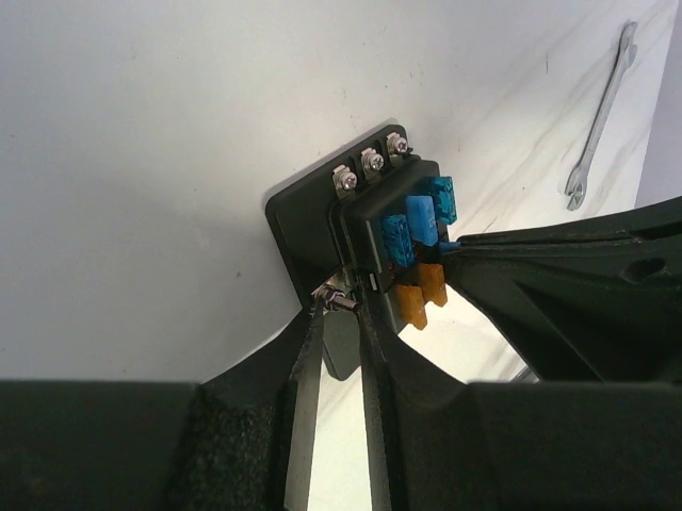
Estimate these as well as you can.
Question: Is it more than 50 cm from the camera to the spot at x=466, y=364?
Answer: No

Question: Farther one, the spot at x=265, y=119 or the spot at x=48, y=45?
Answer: spot at x=265, y=119

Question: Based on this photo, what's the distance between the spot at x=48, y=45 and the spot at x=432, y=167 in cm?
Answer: 11.4

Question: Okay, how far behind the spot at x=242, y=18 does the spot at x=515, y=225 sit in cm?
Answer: 16.2

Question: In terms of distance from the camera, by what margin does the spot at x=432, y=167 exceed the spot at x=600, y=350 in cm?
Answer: 2.8

